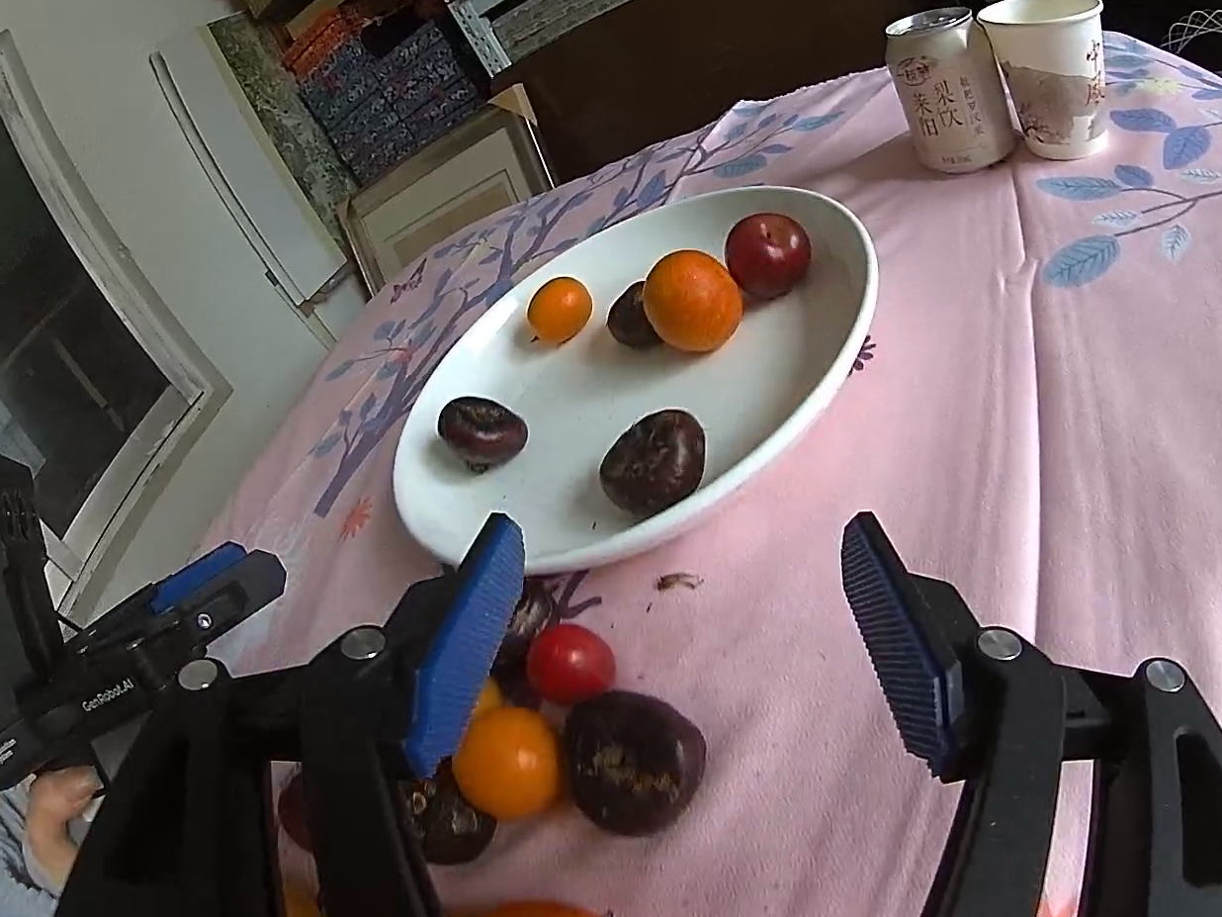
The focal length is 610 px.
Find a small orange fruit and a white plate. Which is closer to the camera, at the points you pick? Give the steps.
Small orange fruit: pixel (558, 313), depth ≈ 34.4 cm
White plate: pixel (771, 379), depth ≈ 25.4 cm
Depths: 25.4 < 34.4
Closer: white plate
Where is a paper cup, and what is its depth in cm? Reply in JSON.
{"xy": [1046, 40], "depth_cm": 23.2}
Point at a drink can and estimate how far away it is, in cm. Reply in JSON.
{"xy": [936, 53], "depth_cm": 27.6}
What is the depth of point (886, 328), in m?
0.253
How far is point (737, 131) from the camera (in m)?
0.515
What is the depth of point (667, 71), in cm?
107.6
